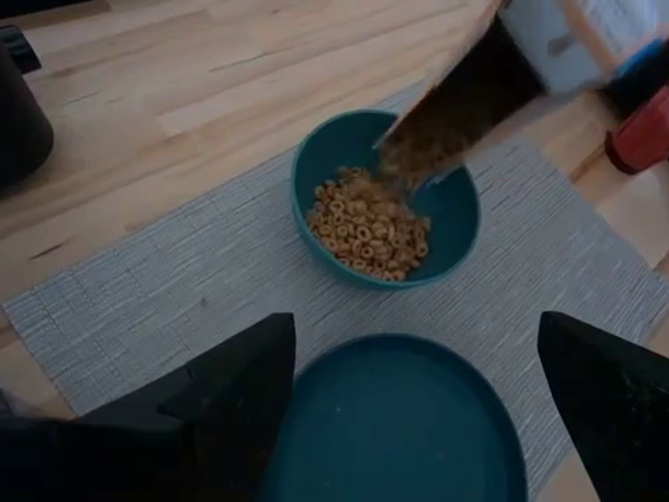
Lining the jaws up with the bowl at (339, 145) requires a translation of 46 millimeters to the left and 15 millimeters up.
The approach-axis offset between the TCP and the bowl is 269 millimeters.
